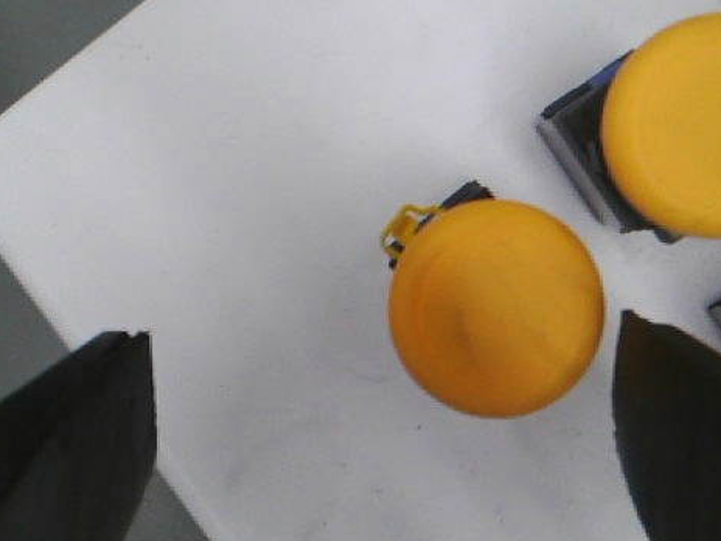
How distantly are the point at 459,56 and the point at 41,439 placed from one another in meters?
0.154

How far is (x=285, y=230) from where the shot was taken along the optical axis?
8.28 inches

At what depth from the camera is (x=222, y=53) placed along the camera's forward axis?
0.207 meters

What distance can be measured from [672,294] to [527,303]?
9.0 centimetres

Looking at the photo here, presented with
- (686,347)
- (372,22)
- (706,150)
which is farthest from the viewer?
(372,22)

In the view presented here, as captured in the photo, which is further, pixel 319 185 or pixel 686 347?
pixel 319 185

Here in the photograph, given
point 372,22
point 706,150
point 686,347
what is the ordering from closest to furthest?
1. point 686,347
2. point 706,150
3. point 372,22

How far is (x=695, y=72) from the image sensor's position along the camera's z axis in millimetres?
125

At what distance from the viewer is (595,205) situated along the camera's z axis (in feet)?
0.628

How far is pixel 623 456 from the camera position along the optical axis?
0.114 meters

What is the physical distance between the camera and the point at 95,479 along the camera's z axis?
0.308 feet

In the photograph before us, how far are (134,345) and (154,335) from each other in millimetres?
113

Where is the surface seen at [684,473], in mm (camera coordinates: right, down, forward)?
(40, 25, 97)

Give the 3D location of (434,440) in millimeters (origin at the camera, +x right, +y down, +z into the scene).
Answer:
(20, 46, 213)

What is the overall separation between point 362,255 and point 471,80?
0.056 m

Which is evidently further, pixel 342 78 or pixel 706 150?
pixel 342 78

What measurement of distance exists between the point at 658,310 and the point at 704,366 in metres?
0.117

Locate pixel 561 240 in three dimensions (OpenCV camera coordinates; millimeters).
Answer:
(35, -5, 132)

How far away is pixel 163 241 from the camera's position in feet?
0.701

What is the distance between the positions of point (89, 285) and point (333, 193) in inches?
2.87

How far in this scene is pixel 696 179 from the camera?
0.418 ft

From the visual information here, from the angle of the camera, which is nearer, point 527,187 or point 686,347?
point 686,347

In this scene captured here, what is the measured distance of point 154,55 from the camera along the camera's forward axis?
8.22 inches
